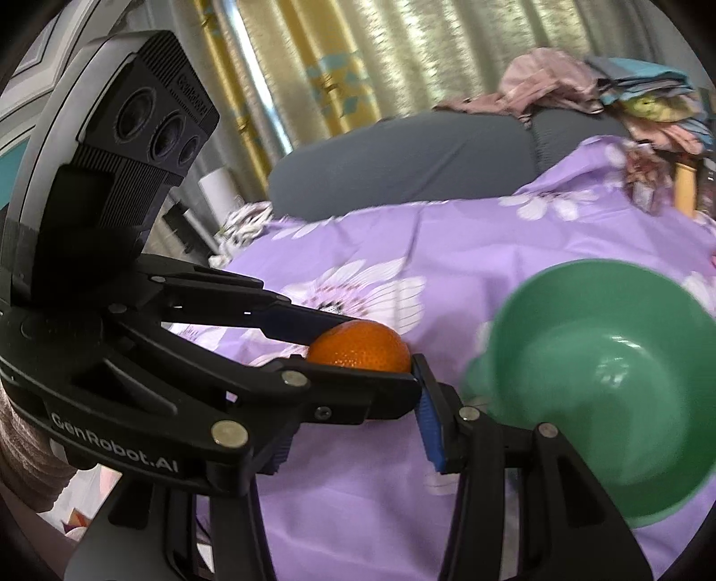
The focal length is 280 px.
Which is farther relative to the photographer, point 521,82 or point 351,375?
point 521,82

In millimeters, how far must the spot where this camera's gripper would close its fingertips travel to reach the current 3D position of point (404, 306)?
177

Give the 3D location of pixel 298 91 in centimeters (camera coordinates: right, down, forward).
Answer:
(-25.9, -84.9, 91.5)

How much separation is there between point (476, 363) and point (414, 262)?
0.822 feet

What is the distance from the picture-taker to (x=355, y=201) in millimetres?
689

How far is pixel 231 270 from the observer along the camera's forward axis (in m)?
0.623

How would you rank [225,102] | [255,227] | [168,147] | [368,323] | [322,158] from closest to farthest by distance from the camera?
[168,147]
[368,323]
[322,158]
[255,227]
[225,102]

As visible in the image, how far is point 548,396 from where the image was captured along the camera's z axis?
167 millimetres

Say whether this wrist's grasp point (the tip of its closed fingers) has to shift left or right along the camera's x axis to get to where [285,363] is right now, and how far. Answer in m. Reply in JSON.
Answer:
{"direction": "left", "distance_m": 0.022}

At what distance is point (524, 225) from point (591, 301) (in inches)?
9.22

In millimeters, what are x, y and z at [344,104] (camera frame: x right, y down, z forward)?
(-61, -740, 897)

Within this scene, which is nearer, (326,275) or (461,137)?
(326,275)

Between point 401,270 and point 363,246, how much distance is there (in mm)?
152

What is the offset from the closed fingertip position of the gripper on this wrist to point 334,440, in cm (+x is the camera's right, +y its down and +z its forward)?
(-2.2, 8.7, 7.5)

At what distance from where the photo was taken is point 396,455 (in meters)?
0.173

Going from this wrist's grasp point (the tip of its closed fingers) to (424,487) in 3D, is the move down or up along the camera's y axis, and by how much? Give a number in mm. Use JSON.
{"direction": "down", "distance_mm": 90}

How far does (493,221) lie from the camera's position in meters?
0.417

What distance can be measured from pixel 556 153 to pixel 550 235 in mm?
278

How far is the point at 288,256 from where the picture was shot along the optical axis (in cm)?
55.7

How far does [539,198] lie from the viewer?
412 millimetres

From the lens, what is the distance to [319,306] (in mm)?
352

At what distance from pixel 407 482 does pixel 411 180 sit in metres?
0.609

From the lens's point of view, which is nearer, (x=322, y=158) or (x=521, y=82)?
(x=521, y=82)

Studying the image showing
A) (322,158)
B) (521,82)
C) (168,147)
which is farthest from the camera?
(322,158)

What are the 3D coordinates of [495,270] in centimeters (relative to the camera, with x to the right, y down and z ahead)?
(16.9, -2.7, 31.3)

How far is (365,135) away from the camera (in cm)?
64.1

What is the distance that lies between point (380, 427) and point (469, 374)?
0.310 feet
